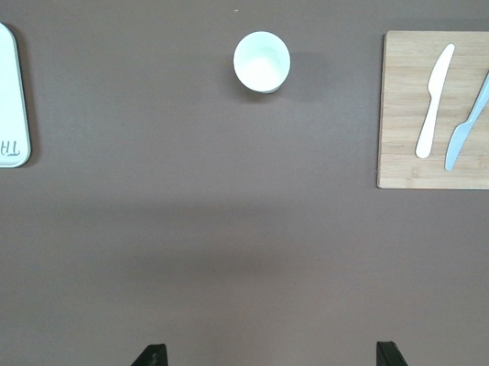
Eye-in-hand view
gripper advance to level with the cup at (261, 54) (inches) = 14
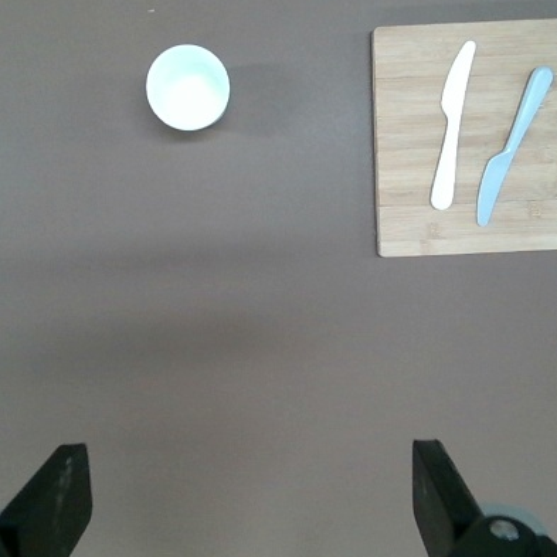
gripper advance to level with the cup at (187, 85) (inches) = 15
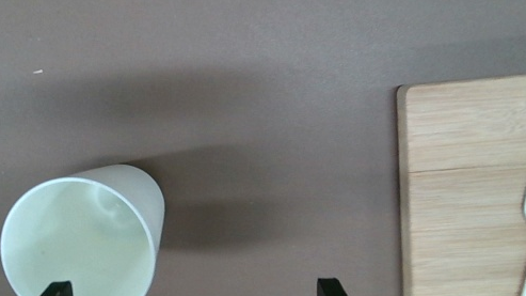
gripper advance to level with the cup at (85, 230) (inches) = 4
